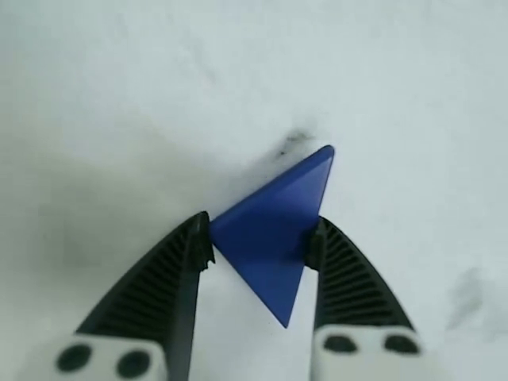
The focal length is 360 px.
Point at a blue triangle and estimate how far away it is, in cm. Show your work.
Pixel: (262, 233)
Opposite edges: (225, 212), (306, 236)
Span in pixels = √((306 - 225)² + (236 - 212)²) = 84 px
Real span ≈ 3.2 cm
Depth = focal length × real span / span in pixels = 360 × 3.2 / 84 = 13.7 cm
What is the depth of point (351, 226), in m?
0.15
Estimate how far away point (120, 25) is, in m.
0.11
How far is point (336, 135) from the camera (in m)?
0.14
